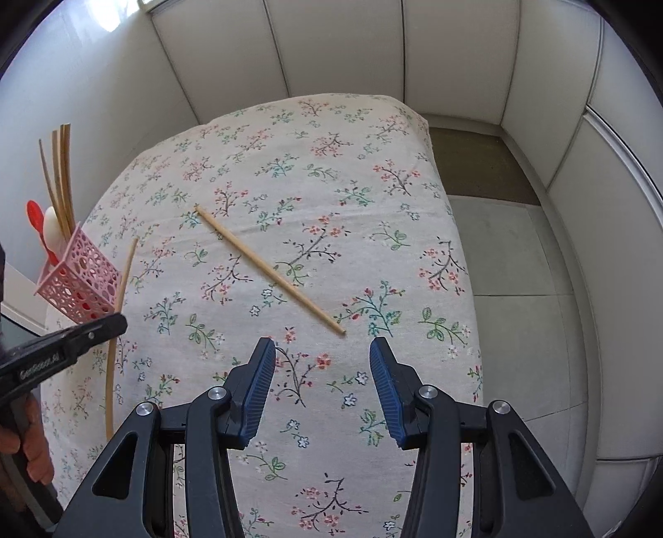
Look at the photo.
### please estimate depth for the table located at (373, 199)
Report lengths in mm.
250 mm.

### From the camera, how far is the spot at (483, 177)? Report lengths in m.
0.664 m.

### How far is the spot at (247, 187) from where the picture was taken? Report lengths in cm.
29.0 cm.

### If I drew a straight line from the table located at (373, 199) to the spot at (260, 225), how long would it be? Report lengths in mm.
121 mm.

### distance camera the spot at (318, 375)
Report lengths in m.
0.178 m.

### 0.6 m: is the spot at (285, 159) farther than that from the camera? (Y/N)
N.

